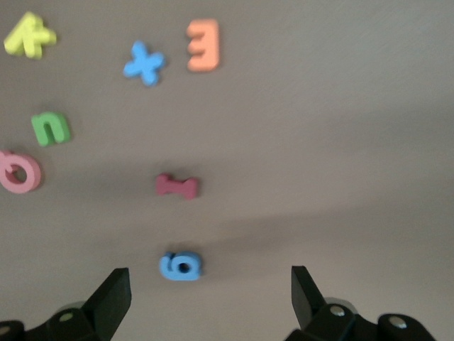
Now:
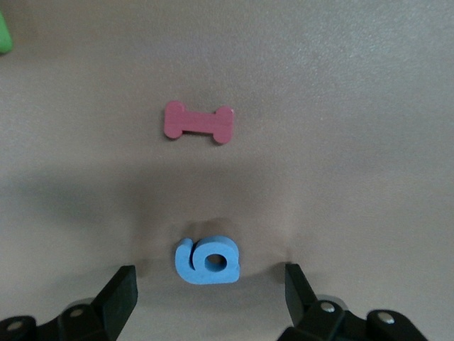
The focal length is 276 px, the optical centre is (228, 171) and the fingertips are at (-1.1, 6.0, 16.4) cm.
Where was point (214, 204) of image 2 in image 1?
[185, 232]
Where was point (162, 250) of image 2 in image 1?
[151, 258]
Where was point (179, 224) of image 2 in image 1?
[163, 243]
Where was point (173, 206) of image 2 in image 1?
[159, 232]
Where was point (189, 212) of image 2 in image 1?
[169, 237]
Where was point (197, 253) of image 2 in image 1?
[173, 261]
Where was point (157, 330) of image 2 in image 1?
[148, 307]
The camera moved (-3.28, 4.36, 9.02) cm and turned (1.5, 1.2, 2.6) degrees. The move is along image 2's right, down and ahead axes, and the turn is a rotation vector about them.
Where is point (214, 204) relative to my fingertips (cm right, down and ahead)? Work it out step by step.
Same point in image 1: (185, 232)
Lens distortion: small
Without the rotation = (185, 232) rotated by (-1.5, -1.2, -2.6) degrees = (182, 242)
Disparity in y = 242 - 204 = 38 px
Pixels from centre = 242 - 171 = 71 px
Depth = (focal length * move down - pixels from centre * move ahead) / disparity = (276 * 4.36 - 71 * 9.02) / 38 = (1203.36 - 640.42) / 38 = 562.94 / 38 = 14.8 cm
Right of the camera = (x - centre x) * depth / focal length = (214 - 228) * 14.8 / 276 = -0.8 cm
Down from the camera = (y - centre y) * depth / focal length = (204 - 171) * 14.8 / 276 = 1.8 cm
Offset = (right, down, depth) - fingertips = (-0.8, 1.8, 14.8) - (-1.1, 6.0, 16.4) = (0.3, -4.2, -1.6) cm
If I closed now, would that point be between the fingertips? no
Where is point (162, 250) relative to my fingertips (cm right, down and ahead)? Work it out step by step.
Same point in image 1: (151, 258)
Lens distortion: small
Without the rotation = (151, 258) rotated by (-1.5, -1.2, -2.6) degrees = (148, 270)
Disparity in y = 270 - 250 = 20 px
Pixels from centre = 270 - 171 = 99 px
Depth = (focal length * move down - pixels from centre * move ahead) / disparity = (276 * 4.36 - 99 * 9.02) / 20 = (1203.36 - 892.98) / 20 = 310.38 / 20 = 15.5 cm
Right of the camera = (x - centre x) * depth / focal length = (162 - 228) * 15.5 / 276 = -3.7 cm
Down from the camera = (y - centre y) * depth / focal length = (250 - 171) * 15.5 / 276 = 4.4 cm
Offset = (right, down, depth) - fingertips = (-3.7, 4.4, 15.5) - (-1.1, 6.0, 16.4) = (-2.6, -1.6, -0.9) cm
If I closed now, would that point be between the fingertips? maybe
